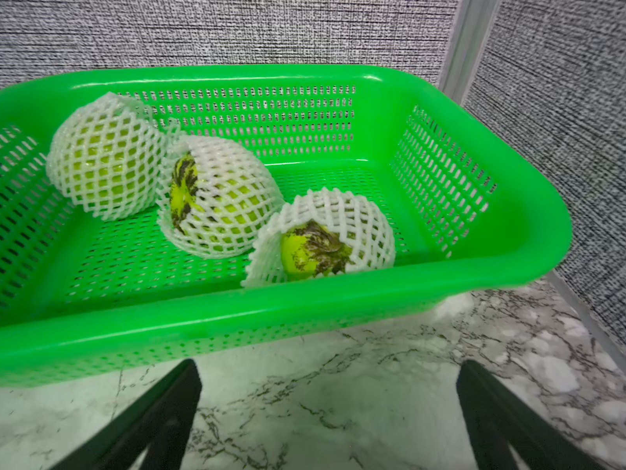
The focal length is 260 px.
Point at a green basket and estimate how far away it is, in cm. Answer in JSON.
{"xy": [90, 299], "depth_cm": 19.4}
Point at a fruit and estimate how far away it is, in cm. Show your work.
Location: (315, 253)
Endpoints: (280, 254), (345, 243)
Size in pixels = sqrt((345 - 280)^2 + (254 - 243)^2) = 66 px
True size: about 4.3 cm
Distance = focal length * true size / size in pixels = 260 * 4.3 / 66 = 16.9 cm
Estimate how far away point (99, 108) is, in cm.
19.6
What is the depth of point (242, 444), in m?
0.148
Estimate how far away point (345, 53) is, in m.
0.350
